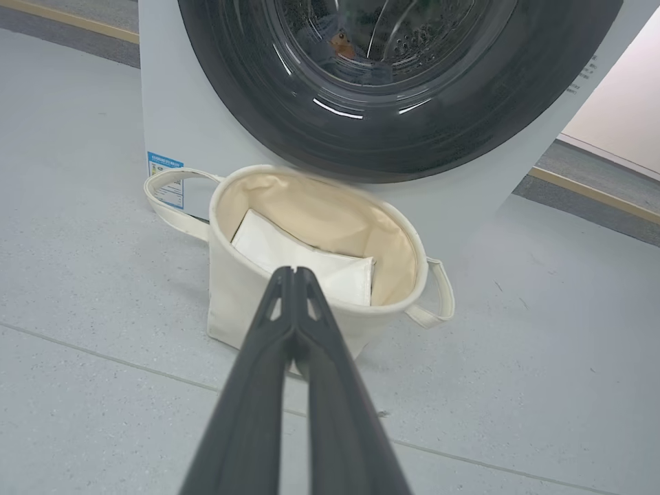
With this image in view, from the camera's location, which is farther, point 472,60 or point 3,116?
point 3,116

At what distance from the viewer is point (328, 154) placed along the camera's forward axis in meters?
0.491

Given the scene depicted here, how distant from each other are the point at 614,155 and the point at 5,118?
212.7 cm

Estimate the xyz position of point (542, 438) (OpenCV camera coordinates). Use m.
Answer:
(0.359, 0.326, 0.596)

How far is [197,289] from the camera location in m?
0.588

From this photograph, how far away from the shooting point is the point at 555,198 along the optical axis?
1235 millimetres

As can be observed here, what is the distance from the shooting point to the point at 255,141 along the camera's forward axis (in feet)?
1.739

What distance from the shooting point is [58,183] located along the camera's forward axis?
0.668 m

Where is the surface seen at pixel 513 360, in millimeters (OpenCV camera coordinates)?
(359, 224, 695)

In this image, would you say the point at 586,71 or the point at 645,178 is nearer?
the point at 586,71

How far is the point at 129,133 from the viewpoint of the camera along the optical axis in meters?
0.859

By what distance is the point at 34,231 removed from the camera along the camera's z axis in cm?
57.3

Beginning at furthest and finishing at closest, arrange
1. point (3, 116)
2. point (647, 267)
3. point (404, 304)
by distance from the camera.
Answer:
point (647, 267) → point (3, 116) → point (404, 304)

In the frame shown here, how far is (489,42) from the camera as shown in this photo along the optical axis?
0.416 m

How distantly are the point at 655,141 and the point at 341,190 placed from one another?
62.74 inches

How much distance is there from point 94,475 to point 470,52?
0.696m

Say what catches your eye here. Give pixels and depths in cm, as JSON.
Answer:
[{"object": "clothes", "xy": [340, 44], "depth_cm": 51.8}]

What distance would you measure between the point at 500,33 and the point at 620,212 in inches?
48.47
